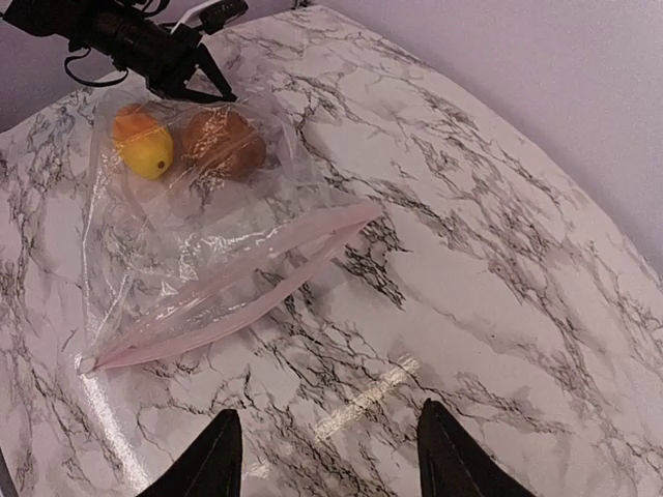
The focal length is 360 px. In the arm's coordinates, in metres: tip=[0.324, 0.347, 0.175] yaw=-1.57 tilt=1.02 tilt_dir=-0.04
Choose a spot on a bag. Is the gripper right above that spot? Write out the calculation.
Bag: pixel (212, 214)
Going straight down, the gripper lands at: (311, 439)
Gap right in the picture: about -0.095 m
Gap up in the picture: about 0.196 m
Picture right, in the arm's axes = (cos(yaw), sin(yaw)) = (cos(-1.57), sin(-1.57)) = (0.001, -1.000)
Picture up, in the arm's axes = (-sin(yaw), cos(yaw)) = (1.000, 0.001)
Move = gap right * picture right + gap up * picture up = -0.095 * (0.001, -1.000) + 0.196 * (1.000, 0.001) = (0.196, 0.095) m
Goal = tip + move = (0.324, 0.347) + (0.196, 0.095) = (0.520, 0.442) m
Distance to move = sqrt(0.196^2 + 0.095^2) = 0.218 m
Lined up (within 0.02 m)? 0.218 >= 0.02, so no
